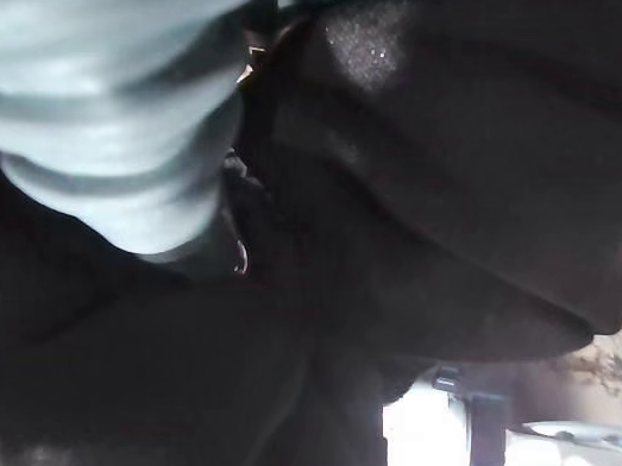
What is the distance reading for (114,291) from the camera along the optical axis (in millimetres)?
93

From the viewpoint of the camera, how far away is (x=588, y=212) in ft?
0.310

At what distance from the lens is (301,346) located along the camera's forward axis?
0.101 meters

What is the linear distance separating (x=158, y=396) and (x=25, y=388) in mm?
31

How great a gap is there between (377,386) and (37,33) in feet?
0.352

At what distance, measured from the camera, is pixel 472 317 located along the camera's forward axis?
104 millimetres

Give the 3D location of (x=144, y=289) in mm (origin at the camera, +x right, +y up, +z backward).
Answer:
(-43, -15, -95)

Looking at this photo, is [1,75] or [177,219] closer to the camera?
[1,75]

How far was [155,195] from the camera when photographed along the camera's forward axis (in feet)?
0.239

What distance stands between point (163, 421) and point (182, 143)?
0.061m

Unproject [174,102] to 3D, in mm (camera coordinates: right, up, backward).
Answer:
(-23, 21, -62)

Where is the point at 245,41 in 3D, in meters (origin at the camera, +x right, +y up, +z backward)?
(-0.012, 0.034, -0.067)

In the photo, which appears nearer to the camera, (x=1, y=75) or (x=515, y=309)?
(x=1, y=75)

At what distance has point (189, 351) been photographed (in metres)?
0.089

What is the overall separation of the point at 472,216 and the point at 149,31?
7.9 centimetres

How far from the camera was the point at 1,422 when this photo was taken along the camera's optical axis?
0.260 ft

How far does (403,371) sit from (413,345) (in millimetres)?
10

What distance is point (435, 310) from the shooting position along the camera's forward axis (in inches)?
4.03

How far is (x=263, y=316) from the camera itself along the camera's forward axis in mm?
98

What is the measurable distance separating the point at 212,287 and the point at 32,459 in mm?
56
